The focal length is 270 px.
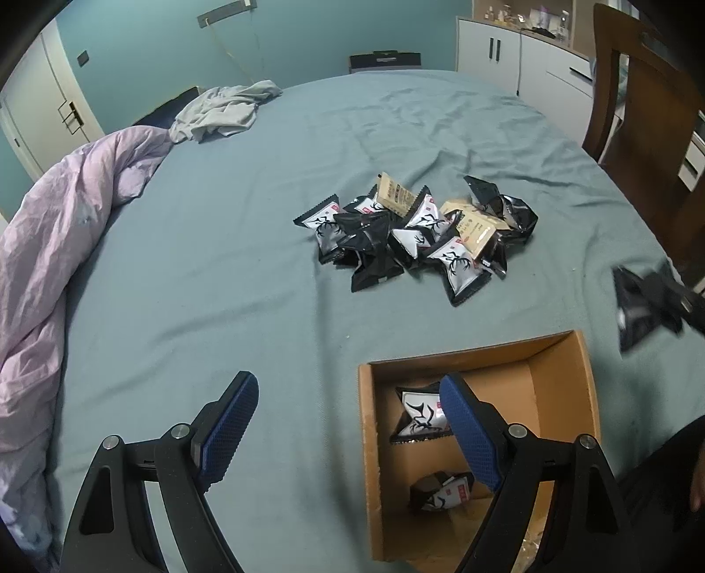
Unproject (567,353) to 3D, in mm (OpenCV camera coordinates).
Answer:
(180, 44, 169)

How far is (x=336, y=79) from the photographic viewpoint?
640 millimetres

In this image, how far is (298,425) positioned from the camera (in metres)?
0.215

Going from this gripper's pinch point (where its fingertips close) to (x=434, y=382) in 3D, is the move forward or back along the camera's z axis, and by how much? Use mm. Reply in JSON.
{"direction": "forward", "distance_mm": 76}

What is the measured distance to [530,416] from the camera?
0.642 feet

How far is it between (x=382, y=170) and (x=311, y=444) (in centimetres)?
35.2

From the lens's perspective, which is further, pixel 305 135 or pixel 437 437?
pixel 305 135

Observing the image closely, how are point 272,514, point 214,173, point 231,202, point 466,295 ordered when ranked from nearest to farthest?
point 272,514 → point 466,295 → point 231,202 → point 214,173

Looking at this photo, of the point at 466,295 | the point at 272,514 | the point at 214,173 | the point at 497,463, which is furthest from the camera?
the point at 214,173

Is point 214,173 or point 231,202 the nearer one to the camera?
point 231,202

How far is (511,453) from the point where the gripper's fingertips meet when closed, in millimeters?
85

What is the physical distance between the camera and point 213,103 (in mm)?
524

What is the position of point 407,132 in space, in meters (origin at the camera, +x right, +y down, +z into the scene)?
(0.104, -0.302, 0.415)

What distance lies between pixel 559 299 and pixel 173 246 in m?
0.518

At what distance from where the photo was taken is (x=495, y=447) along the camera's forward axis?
6.5 cm

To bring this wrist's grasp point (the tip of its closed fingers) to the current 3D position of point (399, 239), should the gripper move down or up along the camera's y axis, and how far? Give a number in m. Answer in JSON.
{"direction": "up", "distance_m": 0.095}

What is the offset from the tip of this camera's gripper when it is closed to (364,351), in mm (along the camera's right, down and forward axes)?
(13, 12, 112)

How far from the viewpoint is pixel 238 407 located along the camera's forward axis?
0.294 ft

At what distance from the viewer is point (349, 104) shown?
0.510 metres

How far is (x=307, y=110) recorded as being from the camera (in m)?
0.519

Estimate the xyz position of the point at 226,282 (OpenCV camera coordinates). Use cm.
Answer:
(-14.4, -2.1, 29.5)

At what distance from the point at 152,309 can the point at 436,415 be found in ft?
1.150

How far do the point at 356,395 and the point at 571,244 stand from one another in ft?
1.090

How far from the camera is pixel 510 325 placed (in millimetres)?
238

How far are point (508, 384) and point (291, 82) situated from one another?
70.24 inches

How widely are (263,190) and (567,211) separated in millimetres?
466

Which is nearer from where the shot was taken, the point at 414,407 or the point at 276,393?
the point at 414,407
